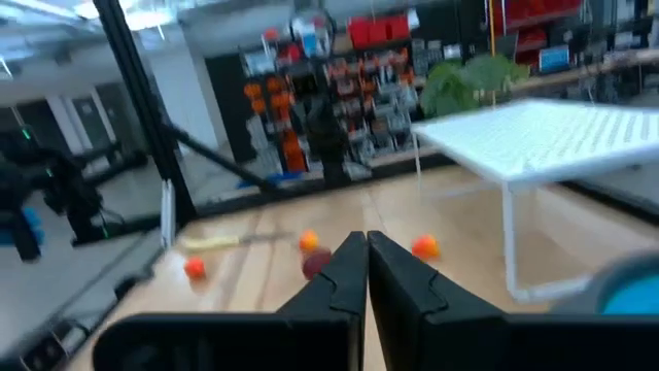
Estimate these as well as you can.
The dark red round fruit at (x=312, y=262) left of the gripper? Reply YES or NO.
YES.
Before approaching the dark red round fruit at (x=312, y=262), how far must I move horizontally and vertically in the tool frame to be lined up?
Left by 3.5 cm, down by 18.1 cm.
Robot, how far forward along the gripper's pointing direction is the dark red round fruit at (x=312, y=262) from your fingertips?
26.6 cm.
